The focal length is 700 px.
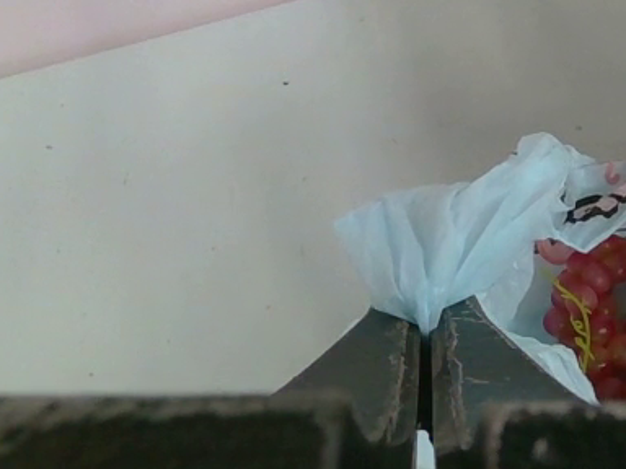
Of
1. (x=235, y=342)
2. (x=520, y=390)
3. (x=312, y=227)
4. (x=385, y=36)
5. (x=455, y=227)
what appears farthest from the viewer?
(x=385, y=36)

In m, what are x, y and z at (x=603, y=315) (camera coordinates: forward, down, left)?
(0.375, 0.046, -0.163)

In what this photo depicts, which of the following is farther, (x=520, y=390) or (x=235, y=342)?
(x=235, y=342)

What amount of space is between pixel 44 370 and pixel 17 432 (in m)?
0.516

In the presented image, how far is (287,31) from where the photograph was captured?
25.81 inches

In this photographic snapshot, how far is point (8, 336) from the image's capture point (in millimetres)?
543

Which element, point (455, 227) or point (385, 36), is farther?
point (385, 36)

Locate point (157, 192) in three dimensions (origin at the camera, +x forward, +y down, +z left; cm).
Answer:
(58.4, -3.4, 11.9)

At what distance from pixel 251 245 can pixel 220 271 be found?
0.028m

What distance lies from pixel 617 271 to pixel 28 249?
43.7 cm

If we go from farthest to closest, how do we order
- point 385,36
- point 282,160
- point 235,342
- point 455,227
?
point 385,36
point 282,160
point 235,342
point 455,227

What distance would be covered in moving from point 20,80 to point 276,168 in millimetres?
297

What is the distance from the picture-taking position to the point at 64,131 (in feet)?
2.142

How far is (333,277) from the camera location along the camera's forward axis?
1.628 feet

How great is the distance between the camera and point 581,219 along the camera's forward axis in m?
0.274

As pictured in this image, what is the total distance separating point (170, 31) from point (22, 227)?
0.758 feet

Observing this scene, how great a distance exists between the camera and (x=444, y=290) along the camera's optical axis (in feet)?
0.365

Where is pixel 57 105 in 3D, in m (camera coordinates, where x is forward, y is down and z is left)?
(0.676, -0.119, 0.226)

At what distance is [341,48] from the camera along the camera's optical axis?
625 mm

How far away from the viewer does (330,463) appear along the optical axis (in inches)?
1.47

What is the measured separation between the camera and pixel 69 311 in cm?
54.1

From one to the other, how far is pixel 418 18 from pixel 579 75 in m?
0.162

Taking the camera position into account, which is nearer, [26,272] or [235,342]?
[235,342]
